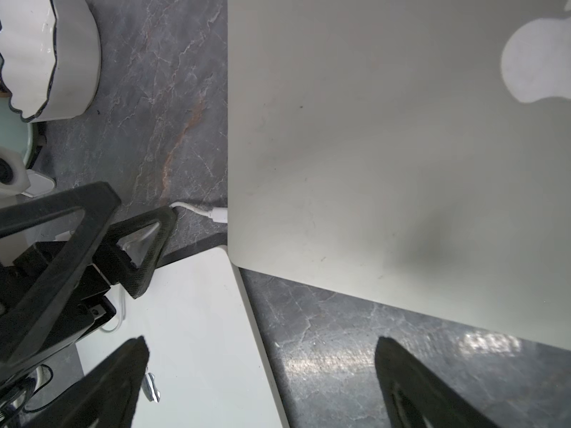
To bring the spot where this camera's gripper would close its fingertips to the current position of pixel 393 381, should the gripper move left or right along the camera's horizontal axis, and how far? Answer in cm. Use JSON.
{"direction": "right", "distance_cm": 4.6}

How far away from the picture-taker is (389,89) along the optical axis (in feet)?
0.40

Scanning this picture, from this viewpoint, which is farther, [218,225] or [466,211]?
[218,225]

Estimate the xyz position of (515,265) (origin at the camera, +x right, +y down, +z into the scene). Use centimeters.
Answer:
(9.7, 2.0, 11.3)

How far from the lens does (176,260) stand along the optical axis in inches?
8.59

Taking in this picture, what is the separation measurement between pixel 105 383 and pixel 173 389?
197 mm

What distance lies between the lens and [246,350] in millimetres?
178

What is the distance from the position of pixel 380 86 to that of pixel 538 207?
8.0 centimetres

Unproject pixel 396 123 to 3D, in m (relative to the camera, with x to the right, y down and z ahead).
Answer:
(0.053, -0.041, 0.123)

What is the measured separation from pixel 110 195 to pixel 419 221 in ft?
0.51

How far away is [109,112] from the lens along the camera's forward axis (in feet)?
0.77

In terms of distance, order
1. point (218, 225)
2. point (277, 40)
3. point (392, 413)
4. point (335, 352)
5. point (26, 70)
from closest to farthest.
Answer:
point (392, 413), point (277, 40), point (335, 352), point (218, 225), point (26, 70)

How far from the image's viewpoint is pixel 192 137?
0.19 metres

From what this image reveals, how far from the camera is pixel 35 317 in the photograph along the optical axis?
0.09 m

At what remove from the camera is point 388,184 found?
128 mm

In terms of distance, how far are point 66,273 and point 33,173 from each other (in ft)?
0.95

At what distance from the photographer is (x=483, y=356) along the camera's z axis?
0.435ft

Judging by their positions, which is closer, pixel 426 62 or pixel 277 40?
pixel 426 62

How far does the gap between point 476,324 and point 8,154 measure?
12.18 inches

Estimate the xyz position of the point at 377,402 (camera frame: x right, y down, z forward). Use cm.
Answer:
(5.6, 11.0, 15.7)

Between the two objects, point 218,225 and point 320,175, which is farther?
point 218,225

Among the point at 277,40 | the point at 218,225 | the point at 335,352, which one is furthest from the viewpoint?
the point at 218,225

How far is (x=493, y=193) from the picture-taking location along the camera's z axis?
11.2 cm

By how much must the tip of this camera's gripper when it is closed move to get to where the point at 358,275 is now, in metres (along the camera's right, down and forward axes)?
(0.049, -0.018, 0.044)

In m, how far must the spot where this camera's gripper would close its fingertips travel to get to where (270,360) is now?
0.11

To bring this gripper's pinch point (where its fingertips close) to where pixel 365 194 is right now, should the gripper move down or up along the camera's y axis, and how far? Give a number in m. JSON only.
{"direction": "up", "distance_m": 0.060}

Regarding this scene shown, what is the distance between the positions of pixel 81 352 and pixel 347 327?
35.5 cm
